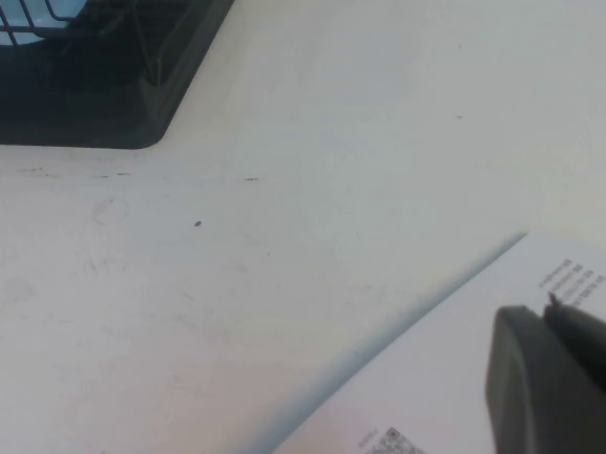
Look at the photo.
I want to know how far the printed white sheet @ (438, 391) is from the camera. Give it in inches.
10.0

What is the true 3D distance from pixel (359, 236) to pixel (13, 267) (inches)?
7.1

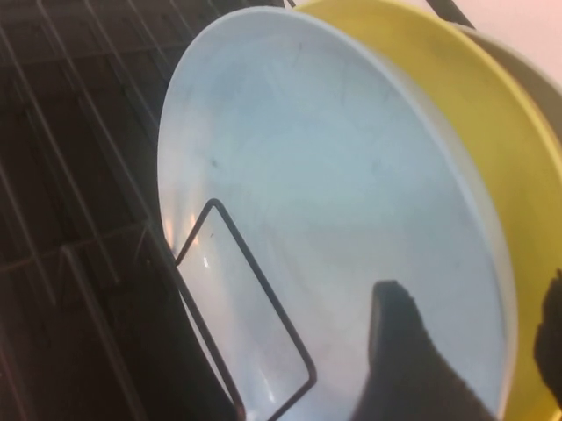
I want to know how far pixel (177, 137) is from the camera. Give it in inches.
9.3

What is the true 3D distance from pixel (48, 296) to pixel (177, 137) (inches)?
4.0

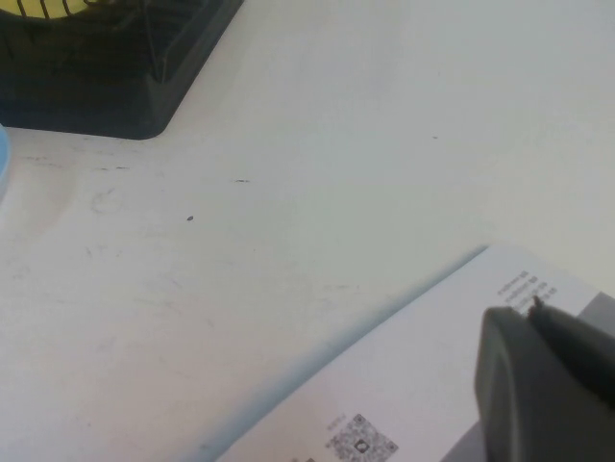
I want to know how far pixel (252, 315) is from the camera. Give it in inches.
11.3

What is the true 3D distance from the white printed sheet @ (412, 385) to pixel (555, 59) (inches)?
15.1

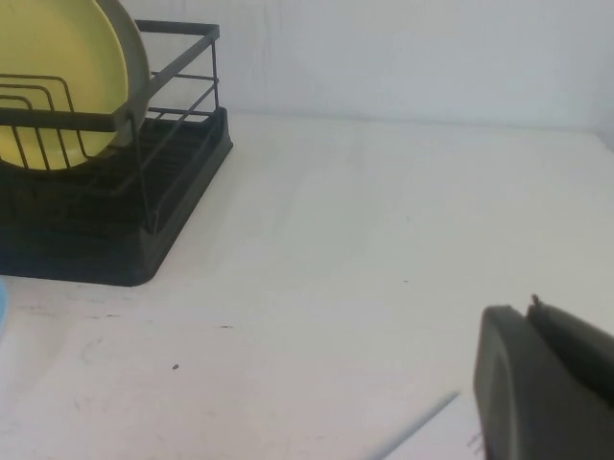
I want to know how far the rack @ (116, 231) is from the camera. Give it in inches.
16.4

What is the true 3D distance from pixel (601, 91) to the rack @ (116, 231) (inches)?
24.2

